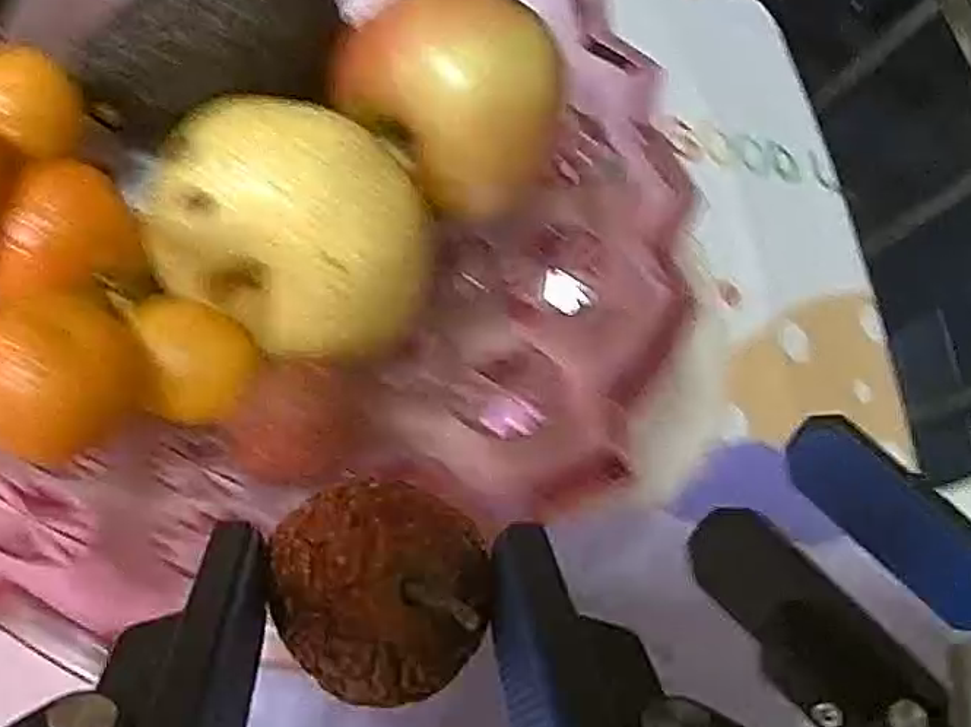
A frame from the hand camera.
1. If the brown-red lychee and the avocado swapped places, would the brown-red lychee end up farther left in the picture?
yes
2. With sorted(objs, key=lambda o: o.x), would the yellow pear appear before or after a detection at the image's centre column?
before
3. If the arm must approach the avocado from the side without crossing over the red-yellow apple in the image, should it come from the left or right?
left
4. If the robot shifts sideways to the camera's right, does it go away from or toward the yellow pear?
away from
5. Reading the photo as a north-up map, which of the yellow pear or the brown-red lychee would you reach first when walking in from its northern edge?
the yellow pear
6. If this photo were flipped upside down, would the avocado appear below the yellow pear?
yes
